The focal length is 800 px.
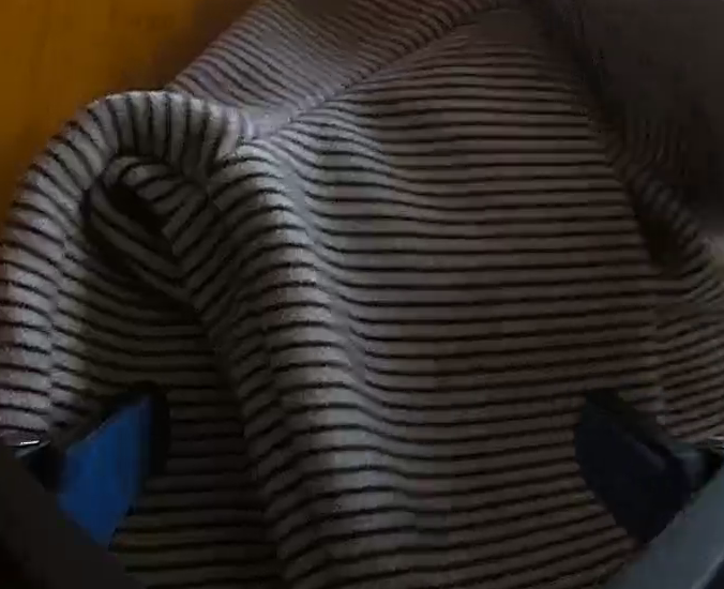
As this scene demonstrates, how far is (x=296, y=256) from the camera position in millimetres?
146

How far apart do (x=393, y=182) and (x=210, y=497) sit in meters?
0.079

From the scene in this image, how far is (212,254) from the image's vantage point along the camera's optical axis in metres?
0.148

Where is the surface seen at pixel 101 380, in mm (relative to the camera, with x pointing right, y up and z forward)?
(-46, -16, 137)

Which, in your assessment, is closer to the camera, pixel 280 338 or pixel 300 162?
pixel 280 338

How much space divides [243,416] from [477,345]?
1.96 inches

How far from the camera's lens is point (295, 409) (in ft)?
0.447

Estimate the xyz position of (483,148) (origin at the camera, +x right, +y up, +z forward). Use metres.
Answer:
(0.029, 0.035, 0.188)

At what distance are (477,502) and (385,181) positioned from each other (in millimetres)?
73

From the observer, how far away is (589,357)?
169 millimetres

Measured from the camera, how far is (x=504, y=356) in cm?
16.3

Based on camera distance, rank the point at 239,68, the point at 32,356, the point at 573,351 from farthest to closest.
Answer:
1. the point at 239,68
2. the point at 573,351
3. the point at 32,356

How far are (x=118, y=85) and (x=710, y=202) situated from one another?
0.571 ft

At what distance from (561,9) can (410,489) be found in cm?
14.3

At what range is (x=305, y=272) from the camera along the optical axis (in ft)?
0.476

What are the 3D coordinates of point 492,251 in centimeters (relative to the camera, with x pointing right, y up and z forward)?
(2.8, 0.9, 17.3)

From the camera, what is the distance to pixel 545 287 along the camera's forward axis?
17.2 cm

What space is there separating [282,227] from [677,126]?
0.125 meters

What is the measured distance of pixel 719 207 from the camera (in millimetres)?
213

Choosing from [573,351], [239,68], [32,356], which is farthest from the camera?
[239,68]

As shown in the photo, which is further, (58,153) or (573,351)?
(573,351)

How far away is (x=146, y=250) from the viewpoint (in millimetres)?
148

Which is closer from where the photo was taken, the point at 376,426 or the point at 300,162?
the point at 376,426
